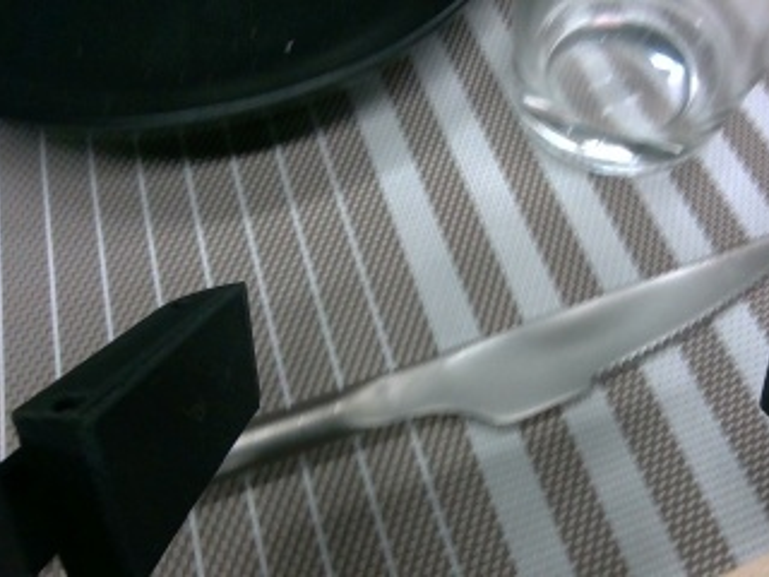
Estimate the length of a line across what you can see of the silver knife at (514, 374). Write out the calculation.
True size ≈ 2.1 cm
Endpoints: (500, 333), (530, 417)
Apparent size = √((530 − 500)² + (417 − 333)²) = 89 px
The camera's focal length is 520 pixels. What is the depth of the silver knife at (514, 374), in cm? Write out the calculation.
Distance from the camera = focal length × true size / apparent size = 520 × 2.1 / 89 = 12.3 cm
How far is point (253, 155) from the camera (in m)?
0.150
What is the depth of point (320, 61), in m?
0.137
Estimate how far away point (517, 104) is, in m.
0.159
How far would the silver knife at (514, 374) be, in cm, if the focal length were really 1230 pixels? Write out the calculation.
Distance from the camera = focal length × true size / apparent size = 1230 × 2.1 / 89 = 29.0 cm
